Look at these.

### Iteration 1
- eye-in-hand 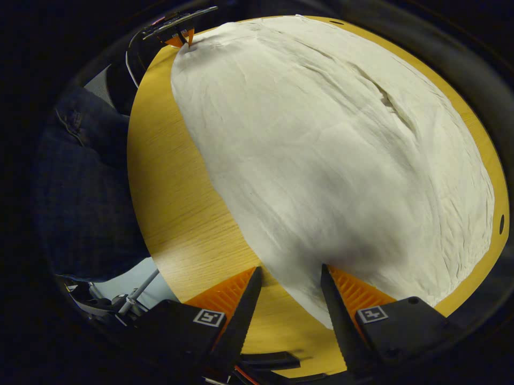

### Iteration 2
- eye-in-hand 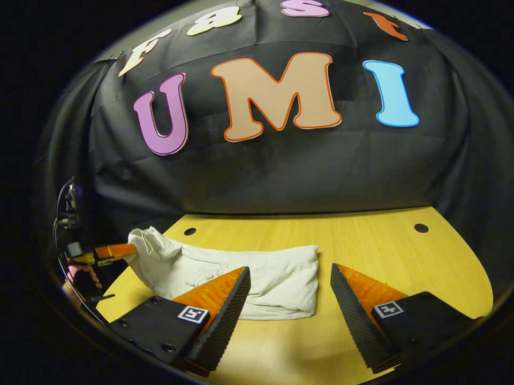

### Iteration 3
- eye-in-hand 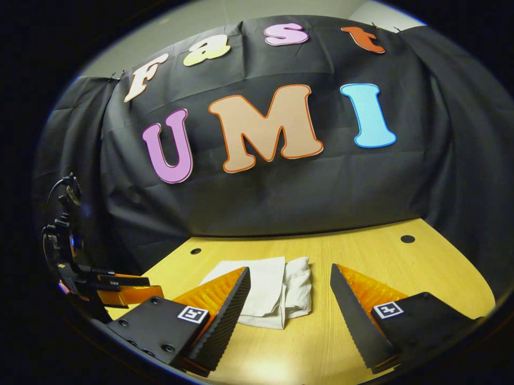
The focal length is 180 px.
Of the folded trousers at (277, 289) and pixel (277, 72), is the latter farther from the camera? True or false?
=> True.
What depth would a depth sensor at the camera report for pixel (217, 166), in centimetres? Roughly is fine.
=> From where the picture was taken, pixel (217, 166) is about 67 centimetres away.
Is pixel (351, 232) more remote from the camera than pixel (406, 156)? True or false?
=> True.
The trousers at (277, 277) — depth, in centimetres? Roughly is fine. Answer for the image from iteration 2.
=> The camera sees the trousers at (277, 277) at a depth of 34 centimetres.
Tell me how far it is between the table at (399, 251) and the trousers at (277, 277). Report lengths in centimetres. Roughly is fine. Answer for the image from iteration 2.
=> Taking depth into account, the table at (399, 251) and the trousers at (277, 277) are 36 centimetres apart.
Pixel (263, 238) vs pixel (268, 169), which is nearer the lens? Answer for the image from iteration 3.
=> Between pixel (263, 238) and pixel (268, 169), the one more in the foreground is pixel (268, 169).
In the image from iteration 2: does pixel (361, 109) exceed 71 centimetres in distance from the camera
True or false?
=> False.
